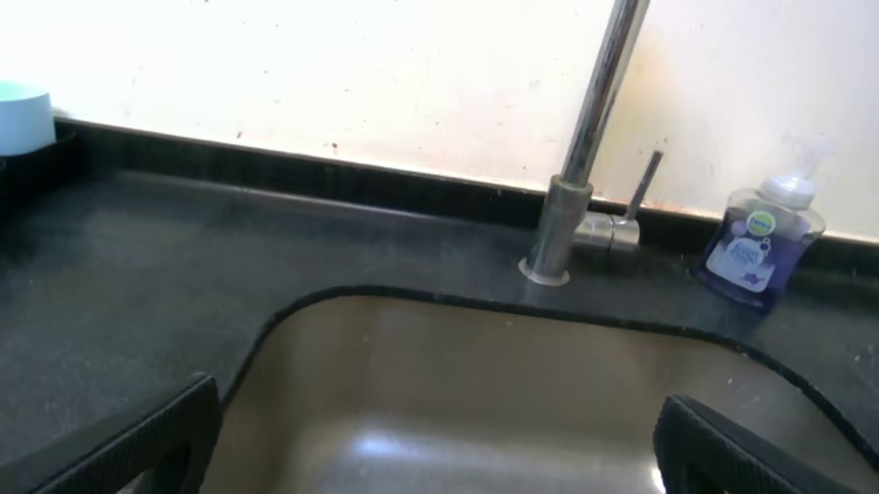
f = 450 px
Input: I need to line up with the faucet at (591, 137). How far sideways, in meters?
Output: Best guess: 0.117 meters right.
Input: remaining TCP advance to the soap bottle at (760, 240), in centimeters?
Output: 30.6 centimeters along the approach axis.
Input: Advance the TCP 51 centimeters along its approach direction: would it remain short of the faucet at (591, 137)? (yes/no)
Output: No
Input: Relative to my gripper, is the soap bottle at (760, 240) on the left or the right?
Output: I'm going with right.
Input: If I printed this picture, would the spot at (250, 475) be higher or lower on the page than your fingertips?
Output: The spot at (250, 475) is lower in the picture.
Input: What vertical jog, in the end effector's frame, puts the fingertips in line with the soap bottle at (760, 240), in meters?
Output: It's 0.112 meters down in the gripper's frame.
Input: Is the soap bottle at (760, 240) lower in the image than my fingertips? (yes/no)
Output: No.
